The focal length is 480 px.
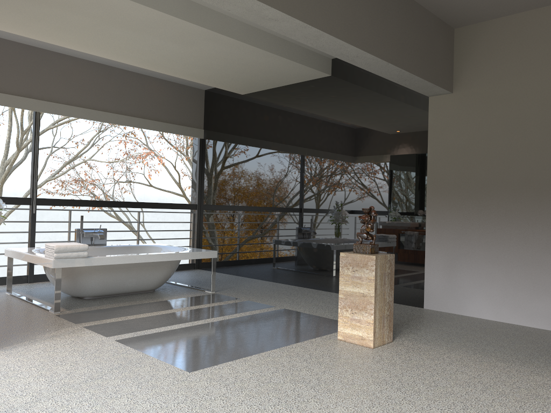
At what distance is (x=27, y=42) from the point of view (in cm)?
591

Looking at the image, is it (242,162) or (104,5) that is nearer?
(104,5)

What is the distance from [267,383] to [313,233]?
3.59 m

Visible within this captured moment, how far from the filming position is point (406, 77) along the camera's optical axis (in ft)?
14.8

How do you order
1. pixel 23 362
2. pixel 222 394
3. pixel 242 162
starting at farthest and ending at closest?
pixel 242 162 → pixel 23 362 → pixel 222 394

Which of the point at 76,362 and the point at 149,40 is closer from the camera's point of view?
the point at 76,362

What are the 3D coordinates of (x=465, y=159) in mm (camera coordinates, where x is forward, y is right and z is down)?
(4929, 1965, -437)

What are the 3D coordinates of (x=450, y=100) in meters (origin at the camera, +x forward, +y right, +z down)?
(5.06, 1.85, -1.08)

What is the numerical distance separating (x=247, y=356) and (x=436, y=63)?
3375 millimetres

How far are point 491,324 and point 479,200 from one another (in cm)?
122

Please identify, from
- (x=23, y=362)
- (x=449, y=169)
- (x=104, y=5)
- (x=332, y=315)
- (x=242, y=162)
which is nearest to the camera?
(x=23, y=362)

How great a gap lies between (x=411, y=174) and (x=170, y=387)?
12.0 feet

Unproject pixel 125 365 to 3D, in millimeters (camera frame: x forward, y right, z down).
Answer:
(3026, -954, 1042)

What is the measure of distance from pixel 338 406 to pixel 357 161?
3.76m

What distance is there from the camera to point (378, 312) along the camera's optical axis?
363 centimetres

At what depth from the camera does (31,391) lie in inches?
101

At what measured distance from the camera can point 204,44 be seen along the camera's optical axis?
5143 millimetres

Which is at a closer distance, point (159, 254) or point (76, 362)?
point (76, 362)

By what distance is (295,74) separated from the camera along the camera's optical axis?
243 inches

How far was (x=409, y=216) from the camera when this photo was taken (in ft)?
17.5

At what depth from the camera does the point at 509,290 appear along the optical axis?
4.59 metres

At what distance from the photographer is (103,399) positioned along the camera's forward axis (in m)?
2.49

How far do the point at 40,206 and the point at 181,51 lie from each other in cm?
372
